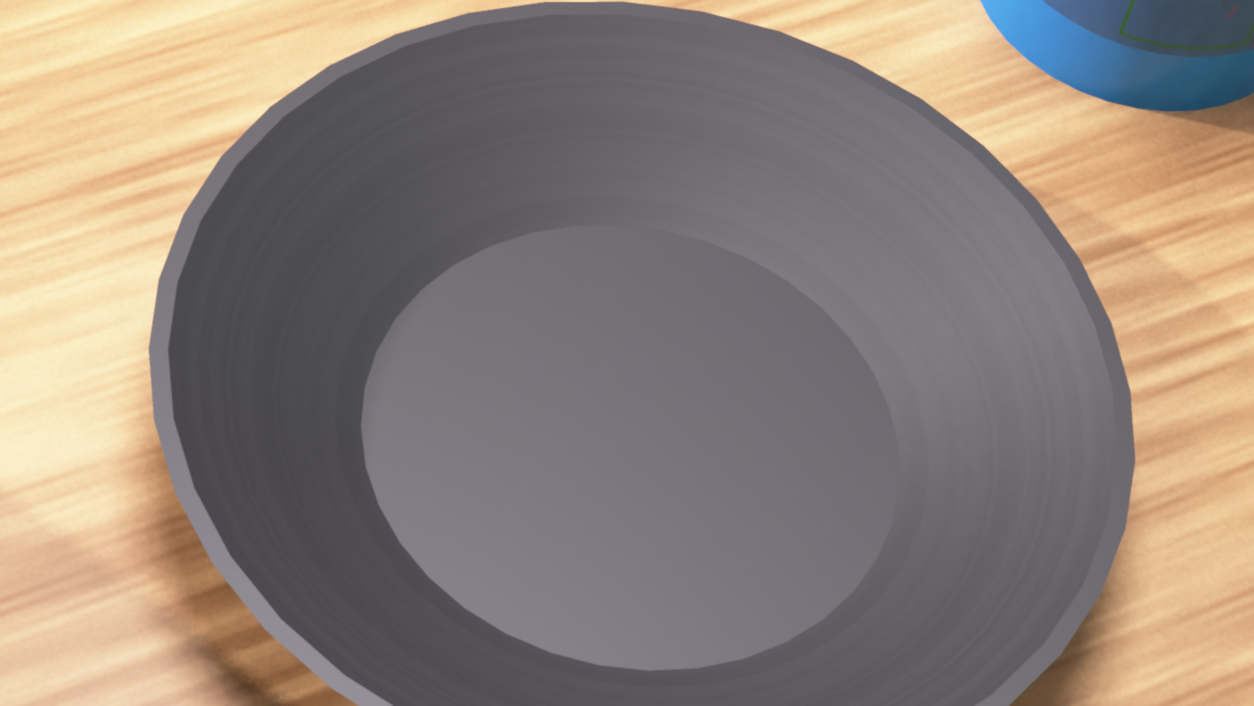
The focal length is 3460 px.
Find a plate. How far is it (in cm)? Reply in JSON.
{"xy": [638, 377], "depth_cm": 56.9}
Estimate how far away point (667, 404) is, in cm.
56.6
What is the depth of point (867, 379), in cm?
57.6
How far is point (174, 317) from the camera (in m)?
0.540
